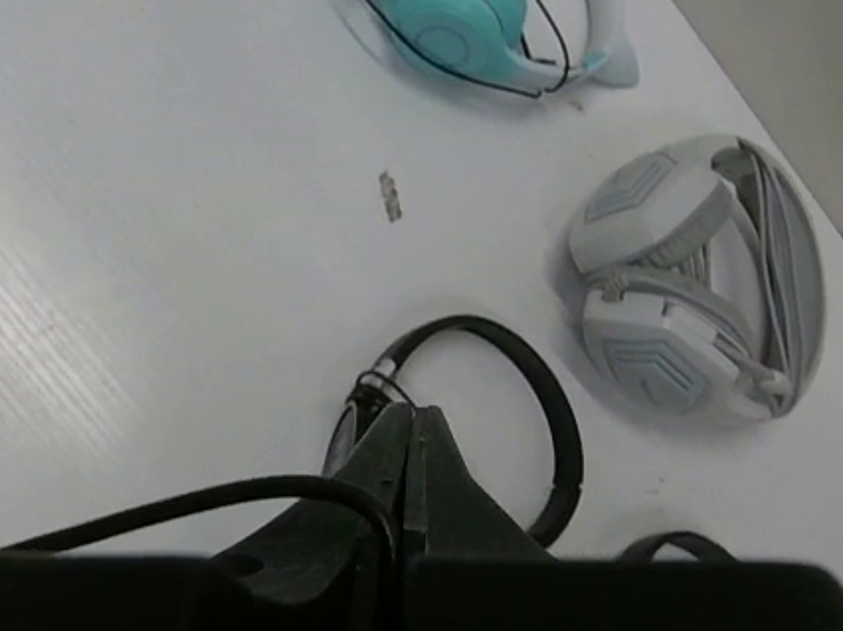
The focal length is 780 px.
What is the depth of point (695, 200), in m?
0.46
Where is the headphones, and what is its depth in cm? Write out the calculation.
Location: (695, 254)
Edges: (678, 142), (720, 416)
Span in pixels = √((720 - 678)² + (416 - 142)²) = 277 px
True span ≈ 17.1 cm
Depth = focal length × true span / span in pixels = 780 × 17.1 / 277 = 48.2 cm
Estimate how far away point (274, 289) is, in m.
0.44
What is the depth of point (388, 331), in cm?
46.0
